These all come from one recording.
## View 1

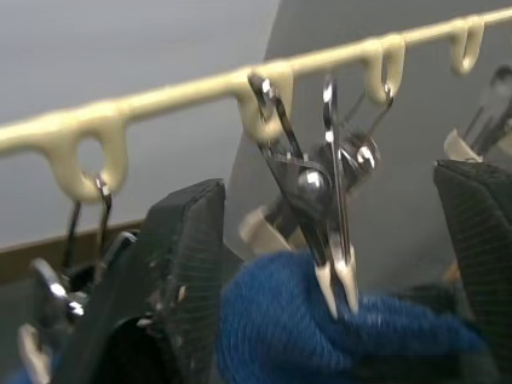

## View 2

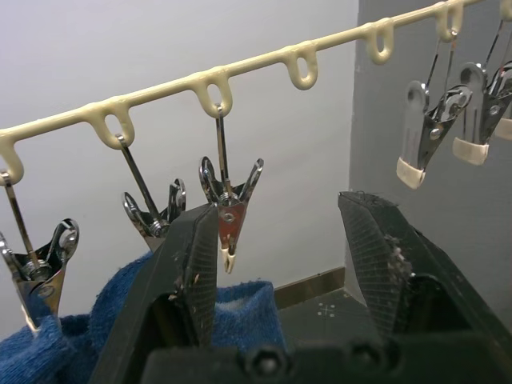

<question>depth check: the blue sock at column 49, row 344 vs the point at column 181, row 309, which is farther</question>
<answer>The blue sock at column 49, row 344</answer>
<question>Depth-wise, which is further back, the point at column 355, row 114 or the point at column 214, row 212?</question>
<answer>The point at column 355, row 114</answer>
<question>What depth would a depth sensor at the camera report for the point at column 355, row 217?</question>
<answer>About 0.092 m</answer>
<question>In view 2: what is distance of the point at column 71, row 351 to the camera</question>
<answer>About 0.123 m</answer>
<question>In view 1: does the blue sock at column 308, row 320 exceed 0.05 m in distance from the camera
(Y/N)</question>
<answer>Y</answer>
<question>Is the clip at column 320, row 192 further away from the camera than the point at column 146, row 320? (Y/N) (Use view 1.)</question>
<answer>Y</answer>
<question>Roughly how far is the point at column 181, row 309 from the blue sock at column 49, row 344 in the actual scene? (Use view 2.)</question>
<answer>About 0.092 m</answer>
